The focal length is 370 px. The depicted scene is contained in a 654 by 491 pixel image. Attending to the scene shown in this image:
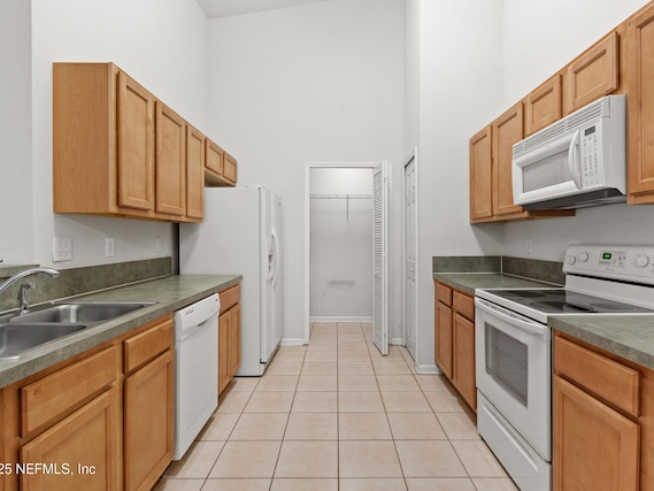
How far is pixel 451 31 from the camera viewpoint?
3342 millimetres

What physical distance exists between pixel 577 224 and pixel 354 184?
11.3ft

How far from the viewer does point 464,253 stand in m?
3.34

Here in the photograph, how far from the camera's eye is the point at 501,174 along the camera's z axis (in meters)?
2.66

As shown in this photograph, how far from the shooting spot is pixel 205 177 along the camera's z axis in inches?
146

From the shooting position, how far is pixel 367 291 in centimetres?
541

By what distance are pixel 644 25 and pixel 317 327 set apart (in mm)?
4435

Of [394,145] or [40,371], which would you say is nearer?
[40,371]

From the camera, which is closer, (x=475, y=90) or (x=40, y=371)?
(x=40, y=371)

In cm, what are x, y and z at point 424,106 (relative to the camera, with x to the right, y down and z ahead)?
(89, -127, 336)

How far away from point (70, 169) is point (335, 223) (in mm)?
3815

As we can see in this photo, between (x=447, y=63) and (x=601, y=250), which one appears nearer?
(x=601, y=250)

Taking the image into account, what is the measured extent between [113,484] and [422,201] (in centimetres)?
288

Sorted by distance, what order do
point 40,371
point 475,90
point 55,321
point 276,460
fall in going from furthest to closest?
point 475,90, point 276,460, point 55,321, point 40,371

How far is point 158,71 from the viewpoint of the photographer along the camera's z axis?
122 inches

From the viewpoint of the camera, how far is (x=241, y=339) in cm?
330

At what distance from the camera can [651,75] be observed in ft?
4.40

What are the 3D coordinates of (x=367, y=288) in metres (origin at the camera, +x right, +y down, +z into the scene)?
(0.59, 0.62, 5.41)

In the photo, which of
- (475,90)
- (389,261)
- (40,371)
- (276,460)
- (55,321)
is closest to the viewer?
(40,371)

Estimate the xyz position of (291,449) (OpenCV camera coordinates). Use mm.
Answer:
(-204, 1178, 2162)

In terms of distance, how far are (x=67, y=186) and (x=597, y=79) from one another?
2585 millimetres

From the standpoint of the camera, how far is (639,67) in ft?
4.58

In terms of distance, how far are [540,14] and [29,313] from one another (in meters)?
3.63
